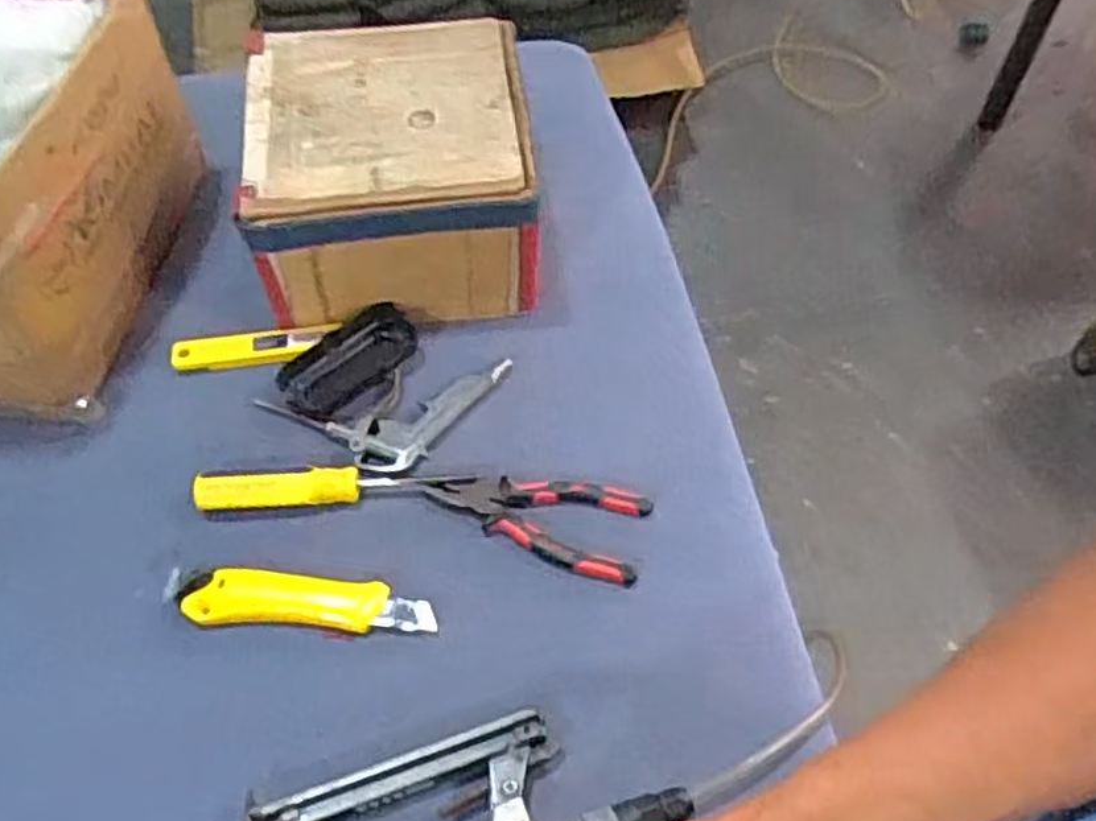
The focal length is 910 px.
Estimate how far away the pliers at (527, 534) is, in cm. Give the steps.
Opposite edges: (422, 490), (636, 580)
True size parallel to the image plane ≈ 16.0 cm
Size in the image = √((636 − 422)² + (580 − 490)²) = 232 px
Distance = focal length × true size ÷ size in the image = 910 × 16.0 ÷ 232 = 62.8 cm
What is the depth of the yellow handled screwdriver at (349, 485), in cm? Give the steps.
Opposite edges: (191, 494), (474, 478)
True size parallel to the image plane ≈ 19.8 cm
Size in the image = √((474 − 191)² + (494 − 478)²) = 283 px
Distance = focal length × true size ÷ size in the image = 910 × 19.8 ÷ 283 = 63.7 cm
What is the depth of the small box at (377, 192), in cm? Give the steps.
Opposite edges: (429, 23), (429, 323)
True size parallel to the image plane ≈ 24.2 cm
Size in the image = 323 − 23 = 300 px
Distance = focal length × true size ÷ size in the image = 910 × 24.2 ÷ 300 = 73.4 cm
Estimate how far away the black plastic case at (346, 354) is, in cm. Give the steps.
Opposite edges: (287, 406), (411, 320)
True size parallel to the image plane ≈ 11.5 cm
Size in the image = √((411 − 287)² + (406 − 320)²) = 151 px
Distance = focal length × true size ÷ size in the image = 910 × 11.5 ÷ 151 = 69.3 cm
